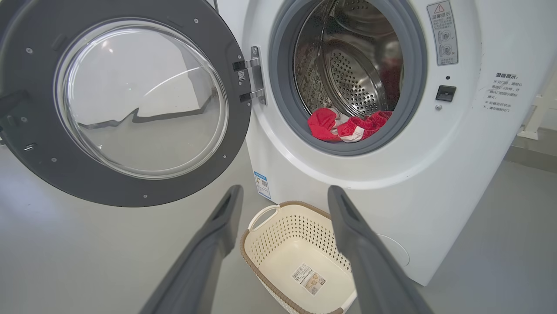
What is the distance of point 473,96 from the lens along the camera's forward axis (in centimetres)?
26.1

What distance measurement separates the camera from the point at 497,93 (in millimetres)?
240

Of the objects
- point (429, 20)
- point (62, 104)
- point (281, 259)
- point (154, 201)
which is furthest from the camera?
point (281, 259)

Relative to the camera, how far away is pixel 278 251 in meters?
0.59

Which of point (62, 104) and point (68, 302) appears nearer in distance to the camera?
point (62, 104)

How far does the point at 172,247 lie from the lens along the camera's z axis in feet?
2.10

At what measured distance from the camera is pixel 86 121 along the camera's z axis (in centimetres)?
34.7

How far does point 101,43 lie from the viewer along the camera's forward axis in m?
0.32

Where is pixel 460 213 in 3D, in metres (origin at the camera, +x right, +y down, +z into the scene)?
(0.297, 0.095, 0.333)

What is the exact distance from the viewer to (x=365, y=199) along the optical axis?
456 mm

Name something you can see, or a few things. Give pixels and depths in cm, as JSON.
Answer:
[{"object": "washing machine door", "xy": [131, 192], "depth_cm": 42.8}]

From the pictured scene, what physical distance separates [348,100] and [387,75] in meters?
0.13

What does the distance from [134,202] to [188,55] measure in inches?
12.48

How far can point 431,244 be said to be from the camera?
39.6 centimetres

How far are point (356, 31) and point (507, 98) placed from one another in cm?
47.0

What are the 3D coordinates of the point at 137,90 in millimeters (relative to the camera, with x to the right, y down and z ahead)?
(-246, -113, 372)

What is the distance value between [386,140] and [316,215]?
0.27 metres

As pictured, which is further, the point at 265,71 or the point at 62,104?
the point at 265,71
